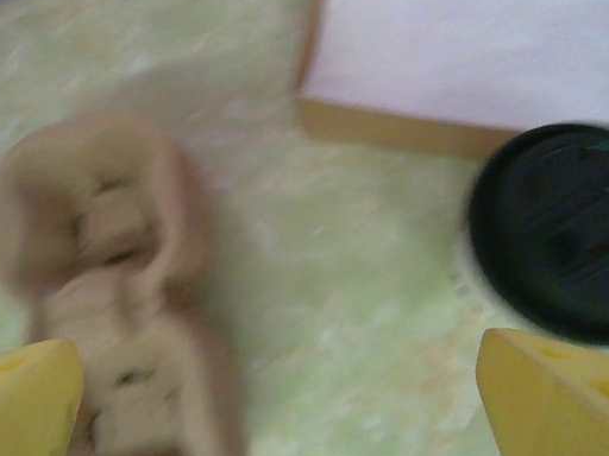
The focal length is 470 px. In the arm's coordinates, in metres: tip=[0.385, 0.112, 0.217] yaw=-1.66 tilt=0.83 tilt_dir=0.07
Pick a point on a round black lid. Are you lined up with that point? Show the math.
Round black lid: pixel (565, 233)
Spot straight below the gripper: (338, 360)
Gap right in the picture ≈ 0.093 m
Gap up in the picture ≈ 0.041 m
Picture right, in the arm's axes = (cos(yaw), sin(yaw)) = (cos(-1.66), sin(-1.66)) = (-0.089, -0.996)
Picture up, in the arm's axes = (-sin(yaw), cos(yaw)) = (0.996, -0.089)
Move = gap right × picture right + gap up × picture up = 0.093 × (-0.089, -0.996) + 0.041 × (0.996, -0.089) = (0.033, -0.096) m
New position = tip + move = (0.385, 0.112) + (0.033, -0.096) = (0.418, 0.016) m
Distance to move = √(0.033² + (-0.096)²) = 0.102 m
Lined up (within 0.02 m)? 0.102 ≥ 0.02, so no
